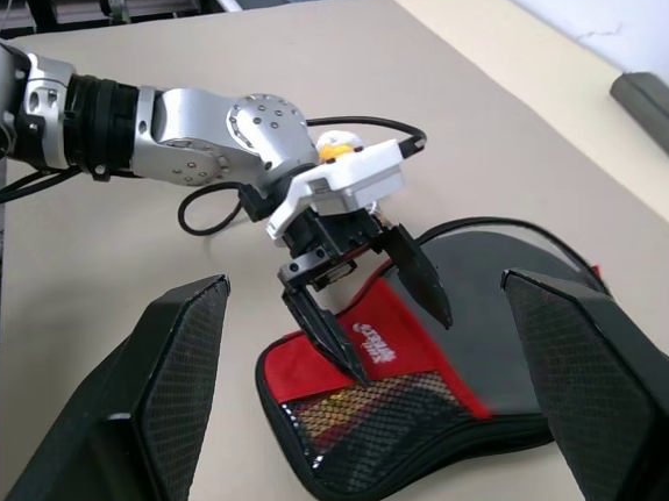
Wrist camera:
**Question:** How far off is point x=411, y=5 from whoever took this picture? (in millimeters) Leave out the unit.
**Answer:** 755

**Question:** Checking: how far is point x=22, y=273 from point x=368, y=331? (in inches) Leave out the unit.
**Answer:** 10.8

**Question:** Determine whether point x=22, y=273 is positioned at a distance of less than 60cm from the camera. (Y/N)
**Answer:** Y

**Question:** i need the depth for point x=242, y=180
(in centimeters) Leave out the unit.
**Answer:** 31.1

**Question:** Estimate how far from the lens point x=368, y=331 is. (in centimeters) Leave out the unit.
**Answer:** 32.3

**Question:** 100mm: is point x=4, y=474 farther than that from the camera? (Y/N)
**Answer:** Y

